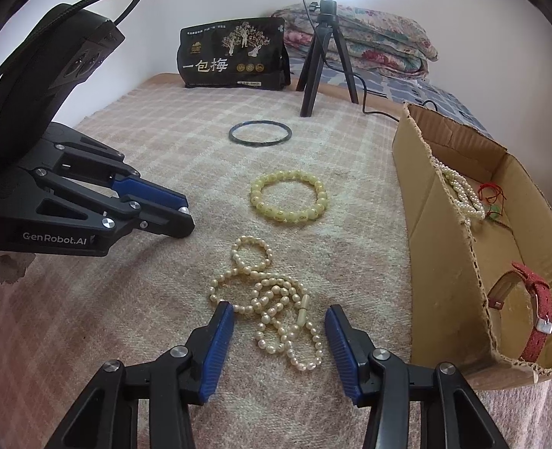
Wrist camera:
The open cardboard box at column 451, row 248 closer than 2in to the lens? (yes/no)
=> No
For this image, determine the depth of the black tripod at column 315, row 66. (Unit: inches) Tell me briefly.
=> Its depth is about 11.1in.
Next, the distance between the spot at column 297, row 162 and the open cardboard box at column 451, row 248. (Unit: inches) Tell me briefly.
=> roughly 6.2in
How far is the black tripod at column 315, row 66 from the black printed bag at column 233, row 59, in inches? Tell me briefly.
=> Close to 7.1in.
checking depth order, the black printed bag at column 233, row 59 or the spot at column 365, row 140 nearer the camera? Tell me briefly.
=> The nearer one is the spot at column 365, row 140.
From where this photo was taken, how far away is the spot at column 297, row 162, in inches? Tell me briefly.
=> That's 8.4in.
